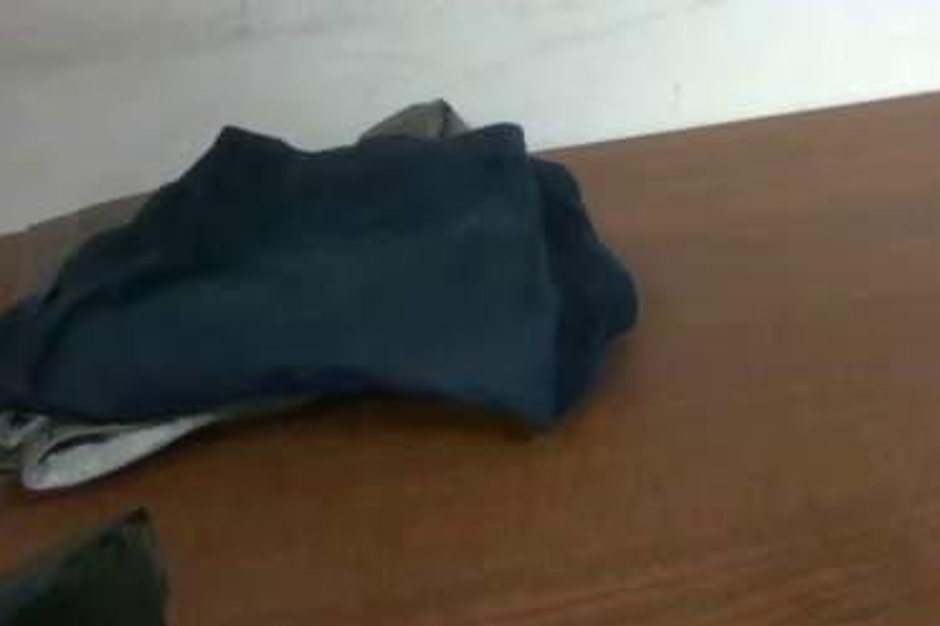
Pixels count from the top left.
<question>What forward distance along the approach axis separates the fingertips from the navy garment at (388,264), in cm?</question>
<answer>29.0 cm</answer>
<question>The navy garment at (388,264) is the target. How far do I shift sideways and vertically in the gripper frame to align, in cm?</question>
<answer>left: 8.8 cm; down: 11.0 cm</answer>
